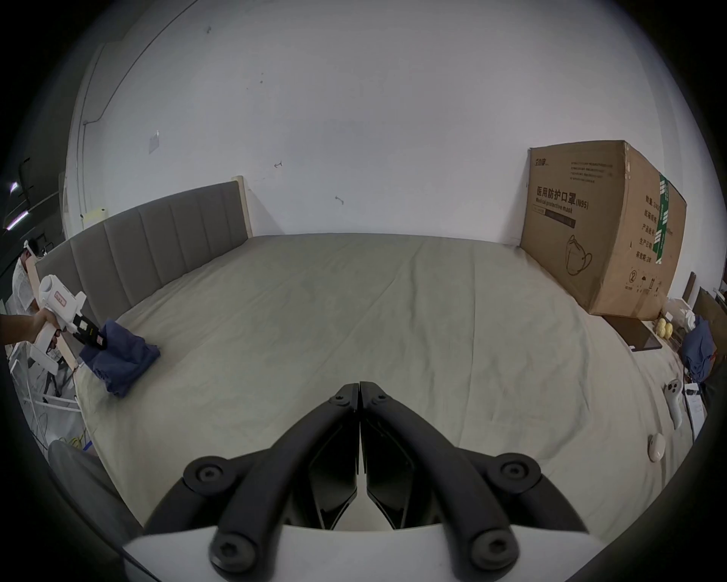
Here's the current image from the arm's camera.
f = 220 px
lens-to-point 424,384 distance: 11 inches
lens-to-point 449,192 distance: 34 inches
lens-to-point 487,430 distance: 8 inches
